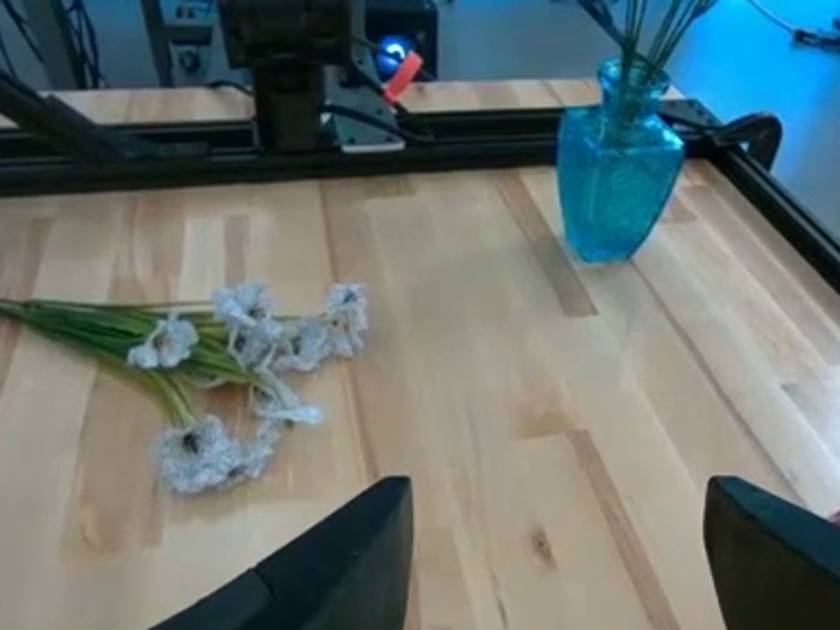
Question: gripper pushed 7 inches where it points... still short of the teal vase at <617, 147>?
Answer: Yes

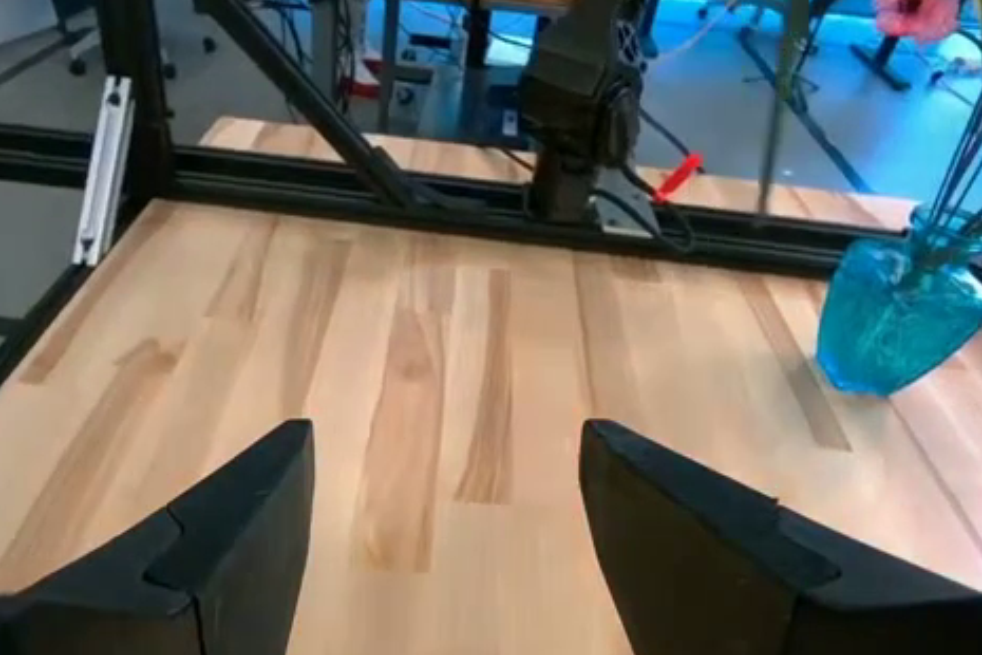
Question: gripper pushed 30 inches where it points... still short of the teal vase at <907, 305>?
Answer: No

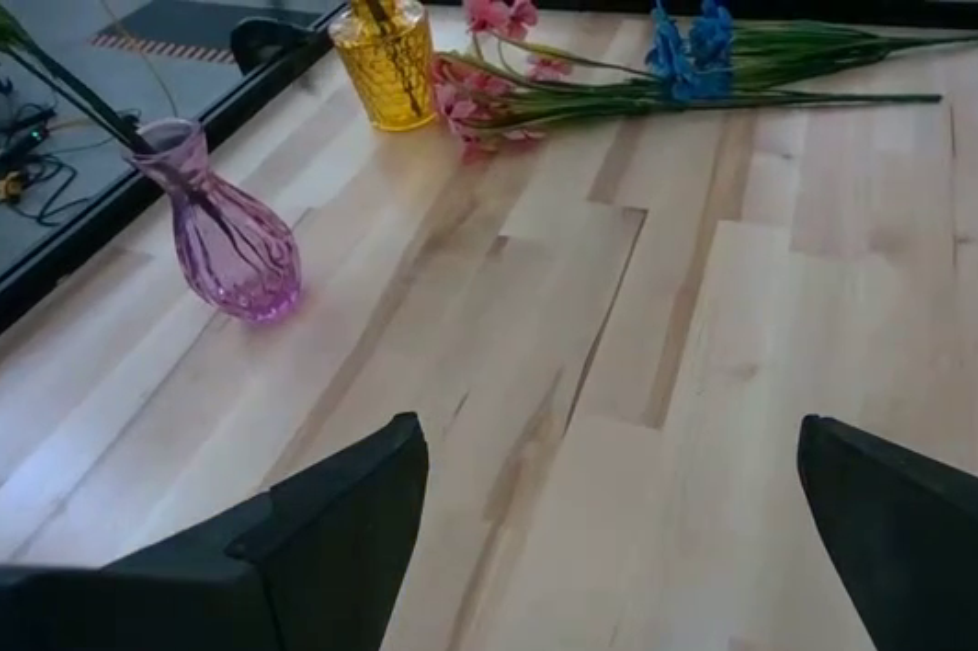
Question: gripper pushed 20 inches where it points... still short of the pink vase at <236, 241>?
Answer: No

